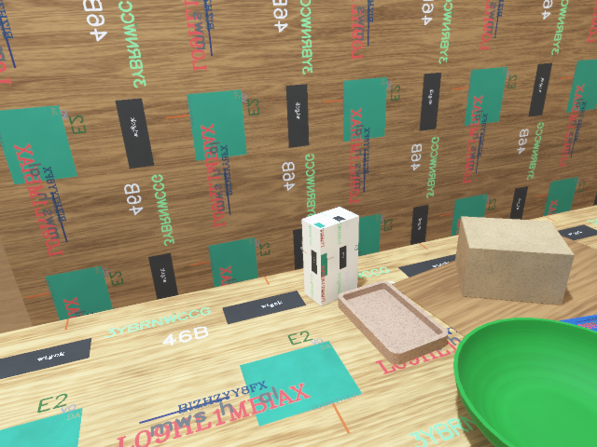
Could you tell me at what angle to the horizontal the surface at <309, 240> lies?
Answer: 90°.
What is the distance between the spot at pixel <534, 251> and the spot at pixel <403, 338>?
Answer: 16.0 centimetres.
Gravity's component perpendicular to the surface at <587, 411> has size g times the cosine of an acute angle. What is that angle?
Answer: 1°.
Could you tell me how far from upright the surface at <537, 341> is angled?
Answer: 34°.
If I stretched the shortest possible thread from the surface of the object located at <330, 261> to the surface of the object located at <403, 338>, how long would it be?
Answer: 0.7 centimetres.
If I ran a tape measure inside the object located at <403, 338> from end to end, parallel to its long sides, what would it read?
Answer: 9.6 centimetres.
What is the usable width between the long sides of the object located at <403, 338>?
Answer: 5.4 centimetres.
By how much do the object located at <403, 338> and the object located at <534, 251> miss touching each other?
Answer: 6.4 centimetres.
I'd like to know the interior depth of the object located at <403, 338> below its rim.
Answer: 0.8 centimetres.
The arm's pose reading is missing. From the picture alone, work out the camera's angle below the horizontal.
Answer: 25°.
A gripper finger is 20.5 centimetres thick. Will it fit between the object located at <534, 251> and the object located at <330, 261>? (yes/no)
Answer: No.
